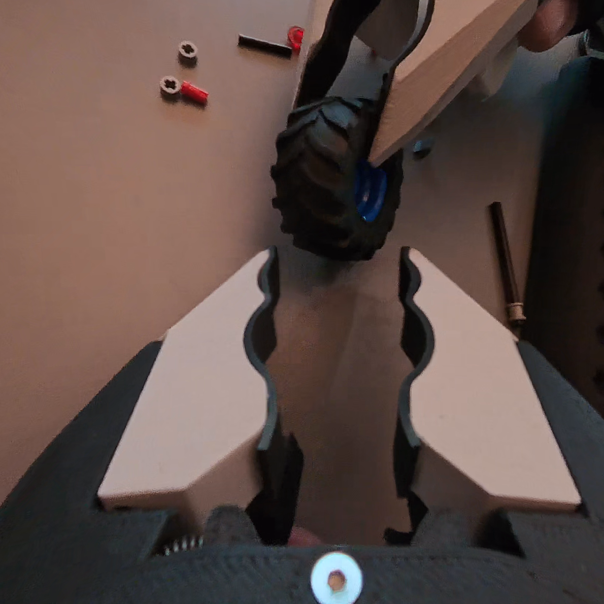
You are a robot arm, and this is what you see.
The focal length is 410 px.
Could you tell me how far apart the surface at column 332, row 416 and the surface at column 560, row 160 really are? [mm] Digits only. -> 181
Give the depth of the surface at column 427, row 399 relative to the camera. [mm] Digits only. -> 76
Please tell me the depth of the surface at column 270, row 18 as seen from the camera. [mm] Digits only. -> 191
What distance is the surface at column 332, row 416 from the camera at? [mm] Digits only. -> 153
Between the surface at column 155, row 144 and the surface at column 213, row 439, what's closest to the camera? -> surface at column 213, row 439
